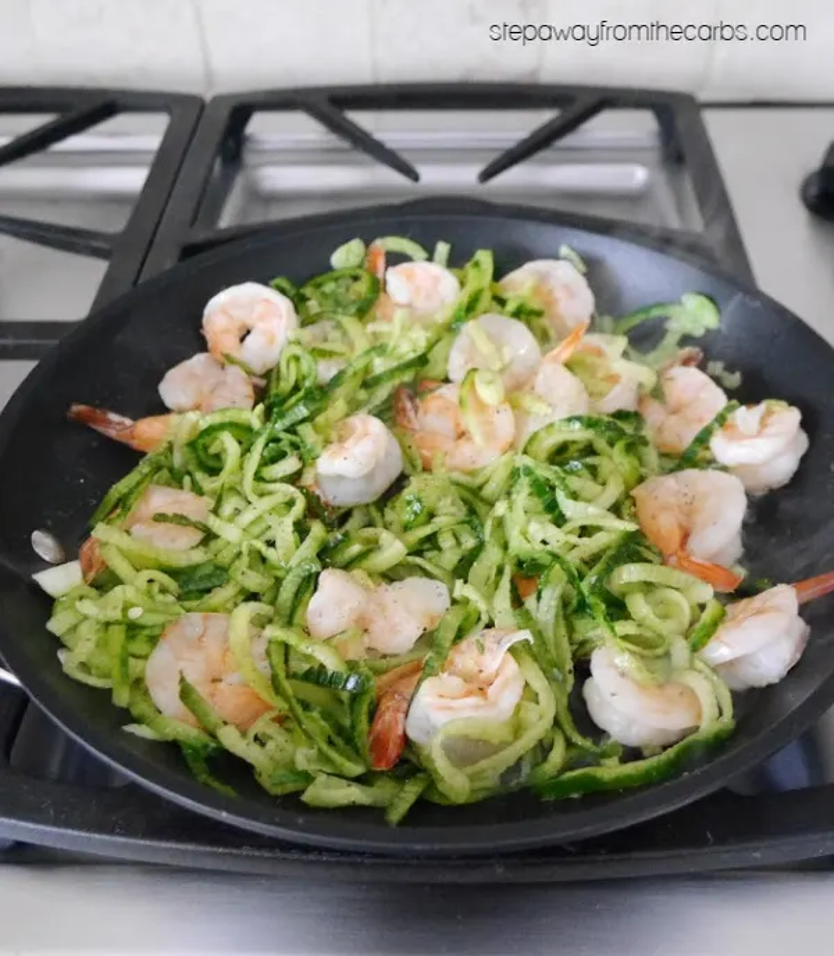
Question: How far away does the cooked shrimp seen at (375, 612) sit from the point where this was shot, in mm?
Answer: It's about 528 mm away.

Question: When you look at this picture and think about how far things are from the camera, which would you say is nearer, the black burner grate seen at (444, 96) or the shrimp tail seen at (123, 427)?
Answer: It looks like the shrimp tail is nearer.

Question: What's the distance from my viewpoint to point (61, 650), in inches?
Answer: The camera is 20.3 in from point (61, 650).

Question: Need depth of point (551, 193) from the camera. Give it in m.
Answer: Close to 0.734 m.

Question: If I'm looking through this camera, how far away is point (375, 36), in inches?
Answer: It's roughly 29.1 in from the lens.

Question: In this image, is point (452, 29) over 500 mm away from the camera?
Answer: yes

